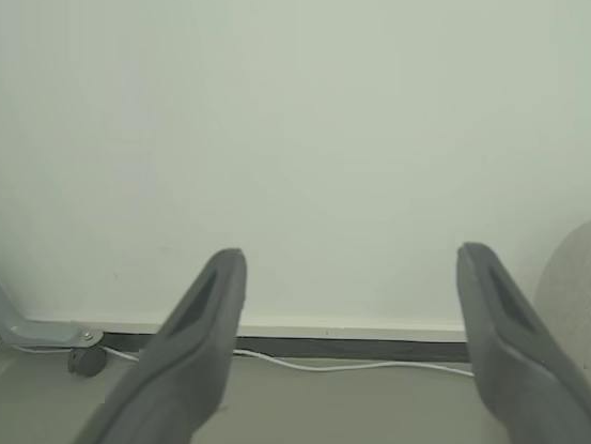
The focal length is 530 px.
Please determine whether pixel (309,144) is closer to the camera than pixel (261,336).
yes
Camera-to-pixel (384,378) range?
About 864 millimeters.
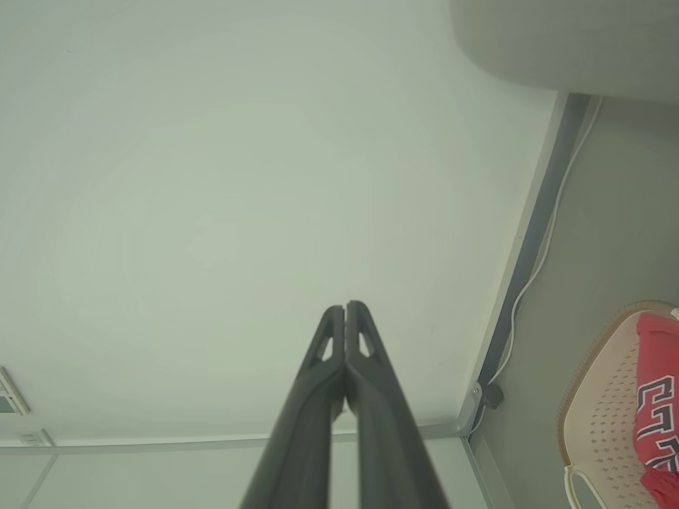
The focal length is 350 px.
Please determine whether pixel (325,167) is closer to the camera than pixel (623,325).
no
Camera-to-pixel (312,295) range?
About 826 millimeters.
